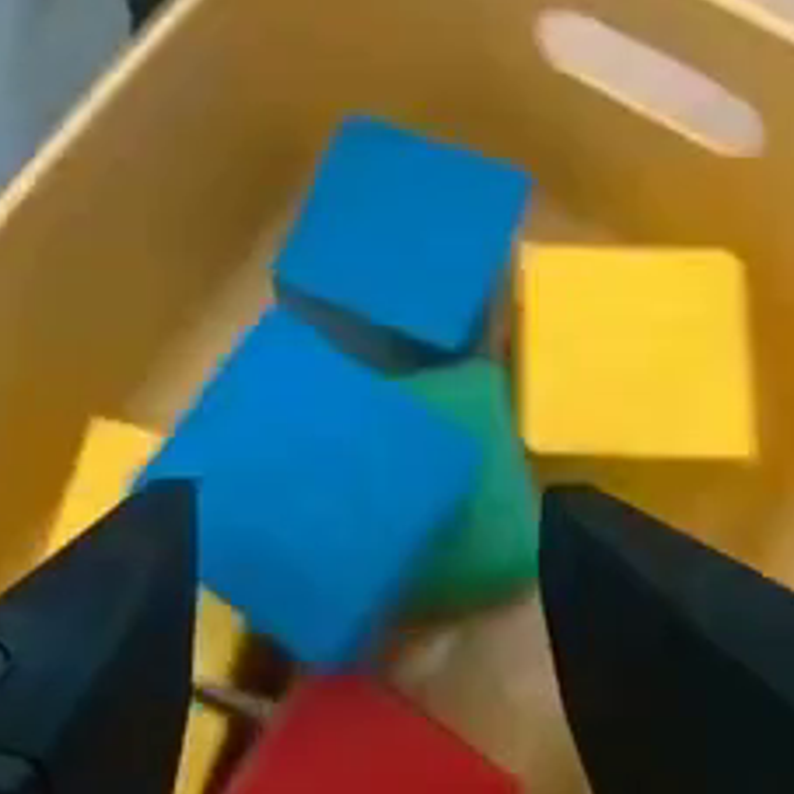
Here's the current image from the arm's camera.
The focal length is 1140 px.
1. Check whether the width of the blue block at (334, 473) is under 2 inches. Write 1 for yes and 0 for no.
1
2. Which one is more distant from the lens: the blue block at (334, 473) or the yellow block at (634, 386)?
yellow block
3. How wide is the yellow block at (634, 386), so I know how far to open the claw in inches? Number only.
1.2
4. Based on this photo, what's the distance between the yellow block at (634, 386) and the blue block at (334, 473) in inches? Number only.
1.9
